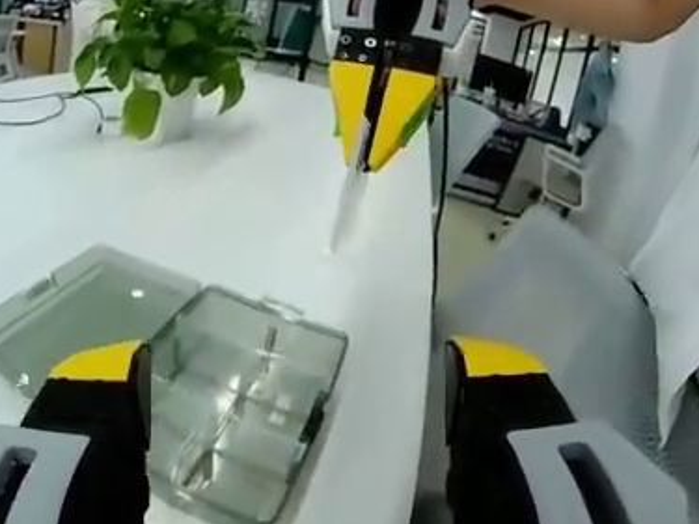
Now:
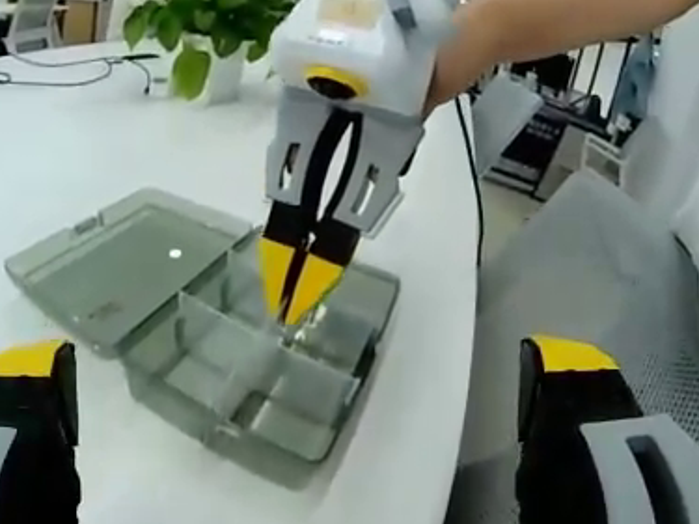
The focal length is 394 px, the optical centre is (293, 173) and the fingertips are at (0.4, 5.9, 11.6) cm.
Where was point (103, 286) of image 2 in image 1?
[59, 352]
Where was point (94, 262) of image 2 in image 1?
[48, 325]
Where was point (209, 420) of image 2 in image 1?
[166, 485]
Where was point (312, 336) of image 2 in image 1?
[263, 393]
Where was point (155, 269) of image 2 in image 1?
[108, 332]
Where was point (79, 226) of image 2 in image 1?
[33, 289]
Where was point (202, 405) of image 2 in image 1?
[158, 472]
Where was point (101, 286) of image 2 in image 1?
[57, 352]
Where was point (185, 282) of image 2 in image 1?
[145, 339]
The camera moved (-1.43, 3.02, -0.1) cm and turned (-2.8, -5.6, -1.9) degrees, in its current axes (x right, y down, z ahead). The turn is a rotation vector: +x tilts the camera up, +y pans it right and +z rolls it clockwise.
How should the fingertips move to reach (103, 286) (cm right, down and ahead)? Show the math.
Match in image 1: (59, 352)
Lens distortion: too large to triangulate
Depth ≈ 22.9 cm
Right of the camera ≈ -12.5 cm
Down from the camera ≈ 7.4 cm
Offset = (right, down, depth) - fingertips = (-12.5, 7.4, 22.9) - (0.4, 5.9, 11.6) = (-12.9, 1.5, 11.3) cm
Would the fingertips close on that exact spot? no
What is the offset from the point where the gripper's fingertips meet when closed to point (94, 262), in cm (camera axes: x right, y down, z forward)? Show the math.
Match in image 1: (48, 325)
Lens distortion: too large to triangulate
Depth ≈ 24.9 cm
Right of the camera ≈ -14.2 cm
Down from the camera ≈ 6.3 cm
Offset = (right, down, depth) - fingertips = (-14.2, 6.3, 24.9) - (0.4, 5.9, 11.6) = (-14.6, 0.4, 13.3) cm
Would the fingertips close on that exact spot? no
